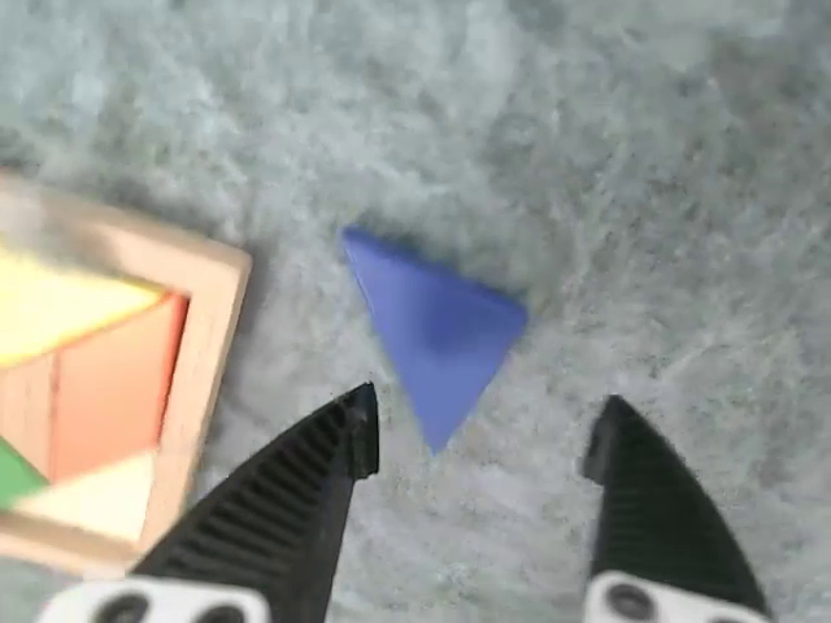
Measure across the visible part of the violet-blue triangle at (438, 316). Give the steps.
Real span ~ 3.0 cm
Edge pixels: (382, 343), (497, 290)
Span in the image = sqrt((497 - 382)**2 + (343 - 290)**2) = 127 px
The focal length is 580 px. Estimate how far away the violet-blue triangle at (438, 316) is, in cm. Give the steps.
Depth = focal length * real span / span in the image = 580 * 3.0 / 127 = 13.7 cm
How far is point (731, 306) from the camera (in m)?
0.14
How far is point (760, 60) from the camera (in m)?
0.11
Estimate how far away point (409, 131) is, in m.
0.12
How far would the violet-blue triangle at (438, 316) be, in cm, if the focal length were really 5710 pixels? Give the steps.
Depth = focal length * real span / span in the image = 5710 * 3.0 / 127 = 134.9 cm
